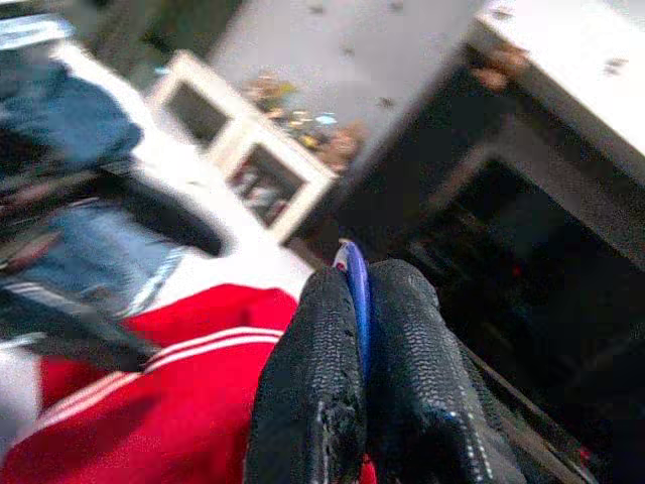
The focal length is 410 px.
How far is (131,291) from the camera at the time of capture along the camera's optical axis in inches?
17.78

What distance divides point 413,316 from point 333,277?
0.056 ft

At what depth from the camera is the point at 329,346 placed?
0.061 m

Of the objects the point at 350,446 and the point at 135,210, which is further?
the point at 135,210

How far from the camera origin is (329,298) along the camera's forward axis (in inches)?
2.79

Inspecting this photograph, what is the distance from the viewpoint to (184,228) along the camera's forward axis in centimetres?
20.5

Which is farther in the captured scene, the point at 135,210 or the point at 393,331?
the point at 135,210

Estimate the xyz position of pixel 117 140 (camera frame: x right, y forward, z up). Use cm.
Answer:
(-31.7, 62.6, 15.1)

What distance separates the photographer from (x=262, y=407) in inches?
2.36

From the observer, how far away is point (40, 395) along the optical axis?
276 millimetres

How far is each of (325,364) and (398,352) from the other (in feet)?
0.039

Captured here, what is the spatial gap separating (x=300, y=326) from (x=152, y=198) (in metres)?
0.158

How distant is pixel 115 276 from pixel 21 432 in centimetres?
19.6

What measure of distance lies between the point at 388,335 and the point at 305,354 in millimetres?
14

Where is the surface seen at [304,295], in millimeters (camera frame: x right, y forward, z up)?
(-3, 74, -11)

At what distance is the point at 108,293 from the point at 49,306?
27.2 cm

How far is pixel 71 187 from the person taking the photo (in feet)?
0.583

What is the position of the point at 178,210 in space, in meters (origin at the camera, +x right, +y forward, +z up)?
(-0.071, 0.202, 0.014)

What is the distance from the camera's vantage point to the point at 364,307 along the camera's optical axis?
73 millimetres

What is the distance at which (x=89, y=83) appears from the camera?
61.0 centimetres
